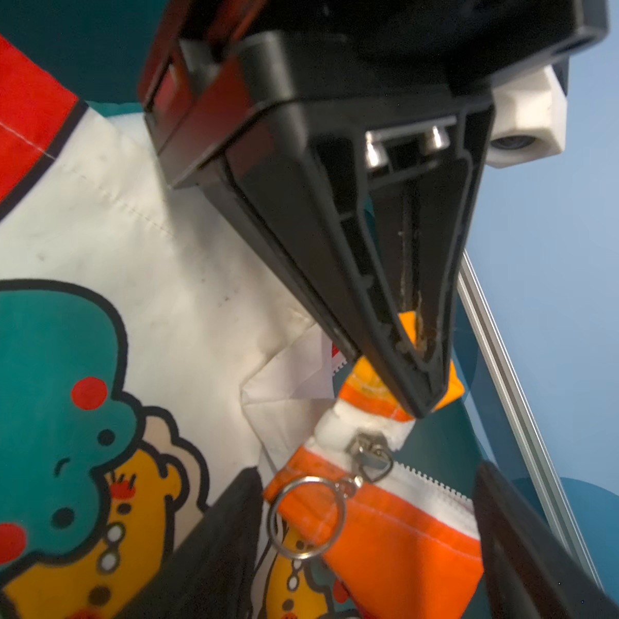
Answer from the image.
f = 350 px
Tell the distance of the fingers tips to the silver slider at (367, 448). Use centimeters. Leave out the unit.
1.4
